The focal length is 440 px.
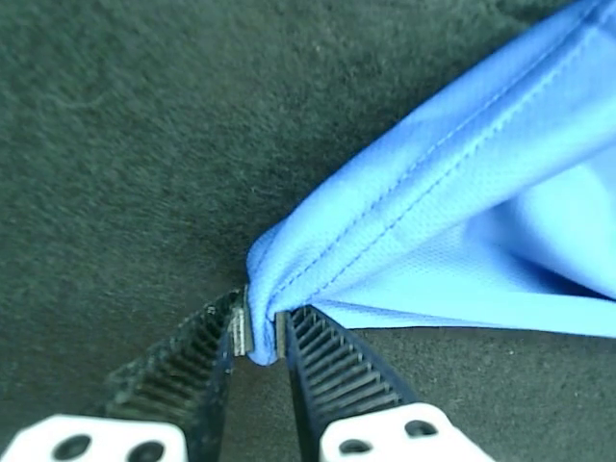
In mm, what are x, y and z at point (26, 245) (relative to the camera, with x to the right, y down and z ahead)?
(-93, 8, 151)

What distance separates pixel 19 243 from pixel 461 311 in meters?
0.154

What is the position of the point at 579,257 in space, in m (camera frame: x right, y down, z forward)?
(0.093, 0.011, 0.145)

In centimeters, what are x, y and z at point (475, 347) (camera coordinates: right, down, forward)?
(7.3, 5.1, 18.0)

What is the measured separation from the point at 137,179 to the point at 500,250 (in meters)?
0.125

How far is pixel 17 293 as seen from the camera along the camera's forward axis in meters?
0.157

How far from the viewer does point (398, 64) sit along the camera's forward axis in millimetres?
130

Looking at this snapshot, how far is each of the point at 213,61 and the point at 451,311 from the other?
113 mm

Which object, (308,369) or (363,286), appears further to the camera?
(363,286)

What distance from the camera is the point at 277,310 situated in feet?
0.418

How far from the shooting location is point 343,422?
7.6 centimetres

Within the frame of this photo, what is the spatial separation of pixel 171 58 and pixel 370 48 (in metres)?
0.058

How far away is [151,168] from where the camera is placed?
0.141 metres

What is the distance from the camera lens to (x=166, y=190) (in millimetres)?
143

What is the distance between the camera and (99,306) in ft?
0.523

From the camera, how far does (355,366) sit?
94mm

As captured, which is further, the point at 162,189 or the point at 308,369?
the point at 162,189

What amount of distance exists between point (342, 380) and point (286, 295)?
1.64 inches

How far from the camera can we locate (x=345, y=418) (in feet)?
0.269

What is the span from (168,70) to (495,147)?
3.79 inches
